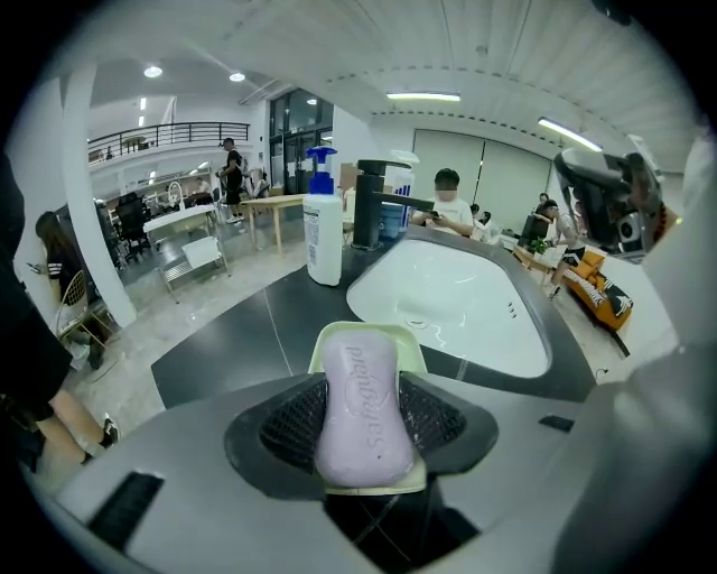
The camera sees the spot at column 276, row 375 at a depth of 5 inches.
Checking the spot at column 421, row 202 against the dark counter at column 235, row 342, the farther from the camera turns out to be the spot at column 421, row 202.
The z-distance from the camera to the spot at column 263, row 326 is 7 inches.
